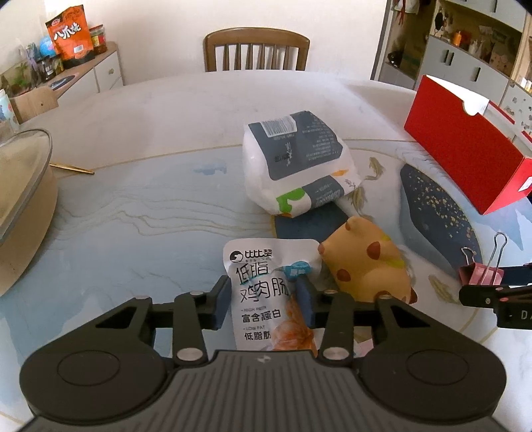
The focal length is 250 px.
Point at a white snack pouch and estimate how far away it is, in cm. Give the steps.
Position in the image: (298, 167)
Edges: (277, 119), (311, 208)
Span in the image = sqrt((311 - 277)**2 + (208 - 119)**2) = 95 px
Real span ~ 7.6 cm
Depth = focal length * real span / span in the image = 250 * 7.6 / 95 = 20.0 cm
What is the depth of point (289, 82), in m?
0.432
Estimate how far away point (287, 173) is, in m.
0.192
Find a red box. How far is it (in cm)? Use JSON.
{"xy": [449, 117], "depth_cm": 25.7}
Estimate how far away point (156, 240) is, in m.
0.195
